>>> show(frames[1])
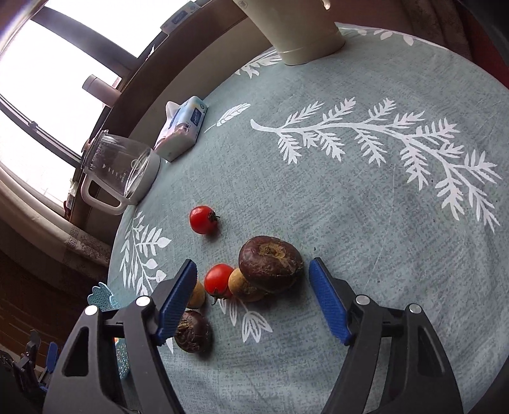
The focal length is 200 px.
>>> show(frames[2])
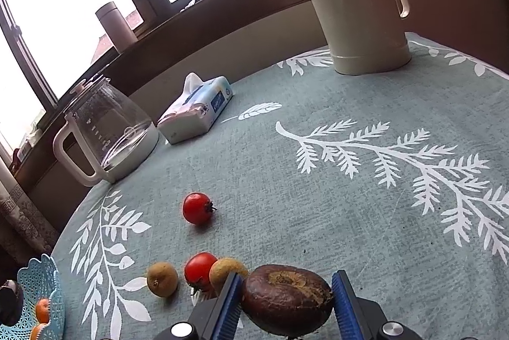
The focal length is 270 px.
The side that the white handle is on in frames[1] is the left.
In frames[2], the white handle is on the right.
